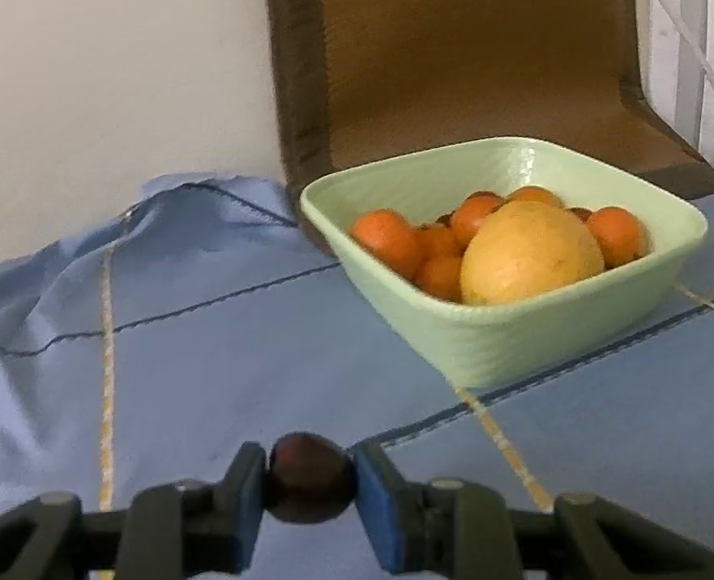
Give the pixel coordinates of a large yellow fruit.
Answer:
[533,256]

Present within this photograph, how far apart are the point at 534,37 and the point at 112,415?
445mm

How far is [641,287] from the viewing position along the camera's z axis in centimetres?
25.2

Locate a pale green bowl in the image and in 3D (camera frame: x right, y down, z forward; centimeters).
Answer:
[540, 320], at (7.2, 1.1, 22.8)

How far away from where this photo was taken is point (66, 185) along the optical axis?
0.41 metres

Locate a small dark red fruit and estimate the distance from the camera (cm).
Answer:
(309, 475), 14.1 cm

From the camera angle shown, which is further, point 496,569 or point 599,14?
point 599,14

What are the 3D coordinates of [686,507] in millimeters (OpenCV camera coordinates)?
(122, 77, 187)

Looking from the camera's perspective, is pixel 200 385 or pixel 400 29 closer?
pixel 200 385

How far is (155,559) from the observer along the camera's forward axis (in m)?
0.08

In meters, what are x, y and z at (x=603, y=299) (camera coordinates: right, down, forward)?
(0.103, 0.003, 0.238)

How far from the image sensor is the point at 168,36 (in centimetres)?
38.9

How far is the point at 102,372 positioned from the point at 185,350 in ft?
0.15

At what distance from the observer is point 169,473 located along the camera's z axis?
0.23m

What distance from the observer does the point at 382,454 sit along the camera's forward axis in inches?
5.52

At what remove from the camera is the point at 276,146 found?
45.8 centimetres

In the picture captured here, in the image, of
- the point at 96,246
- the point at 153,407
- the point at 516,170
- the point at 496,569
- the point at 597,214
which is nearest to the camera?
the point at 496,569

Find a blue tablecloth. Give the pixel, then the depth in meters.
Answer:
[59, 374], 0.295 meters

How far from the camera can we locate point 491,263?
0.24 m

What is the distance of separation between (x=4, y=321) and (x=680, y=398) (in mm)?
390

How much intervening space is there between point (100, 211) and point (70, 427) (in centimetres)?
22.0
